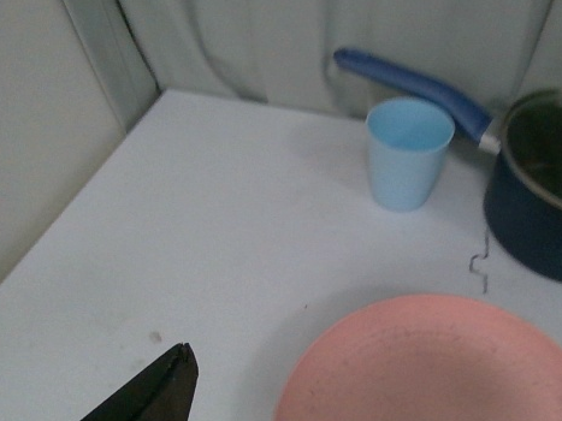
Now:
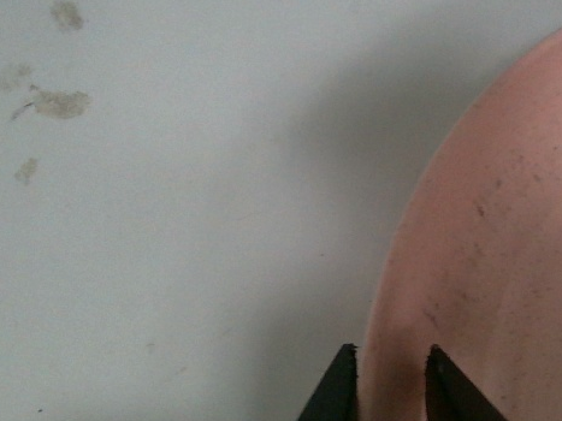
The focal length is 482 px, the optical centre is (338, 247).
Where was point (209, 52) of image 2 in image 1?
[209, 344]
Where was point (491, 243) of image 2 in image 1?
[312, 405]
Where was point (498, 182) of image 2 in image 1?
[312, 384]
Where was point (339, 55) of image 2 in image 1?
[259, 339]
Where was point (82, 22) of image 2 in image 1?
[157, 338]
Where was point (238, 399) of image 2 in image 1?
out of view
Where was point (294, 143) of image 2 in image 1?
[244, 377]
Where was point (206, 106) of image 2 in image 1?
[209, 367]
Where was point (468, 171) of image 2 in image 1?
[299, 382]
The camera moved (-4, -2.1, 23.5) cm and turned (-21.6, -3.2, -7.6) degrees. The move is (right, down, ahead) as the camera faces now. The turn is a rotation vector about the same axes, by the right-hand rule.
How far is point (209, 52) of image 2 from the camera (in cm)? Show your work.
Match in image 1: (209, 344)
Lens distortion: small
Corrected for the turn = (209, 344) rotated by (21.6, 3.2, 7.6) degrees = (238, 144)
Disparity in y = 144 - 52 = 92 px
Pixels from centre = 144 - 247 = -103 px
Depth = (focal length · move down - pixels from centre · move ahead) / disparity = (482 · (-2.1) - (-103) · 23.5) / 92 = (-1012.2 - (-2420.5)) / 92 = 1408.3 / 92 = 15.3 cm
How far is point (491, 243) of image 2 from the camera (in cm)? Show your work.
Match in image 1: (312, 405)
Lens distortion: small
Corrected for the turn = (312, 405) rotated by (21.6, 3.2, 7.6) degrees = (332, 215)
Disparity in x = 332 - 491 = -159 px
Pixels from centre = 332 - 338 = -6 px
Depth = (focal length · move right - pixels from centre · move ahead) / disparity = (482 · (-4) - (-6) · 23.5) / (-159) = (-1928 - (-141)) / (-159) = -1787 / (-159) = 11.2 cm
